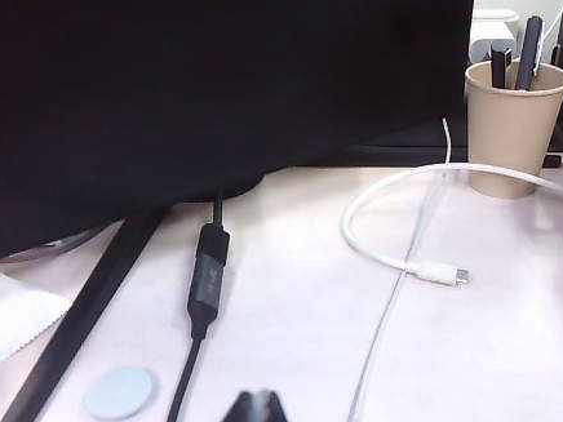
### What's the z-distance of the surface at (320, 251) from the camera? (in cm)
about 40.8 cm

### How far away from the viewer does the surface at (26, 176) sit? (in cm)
about 33.3 cm

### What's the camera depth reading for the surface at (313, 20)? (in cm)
about 37.1 cm

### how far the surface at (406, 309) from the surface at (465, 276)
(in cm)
about 5.1 cm

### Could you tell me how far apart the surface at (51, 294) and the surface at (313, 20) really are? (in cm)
about 23.8 cm

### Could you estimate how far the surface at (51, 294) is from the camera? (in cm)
about 37.7 cm

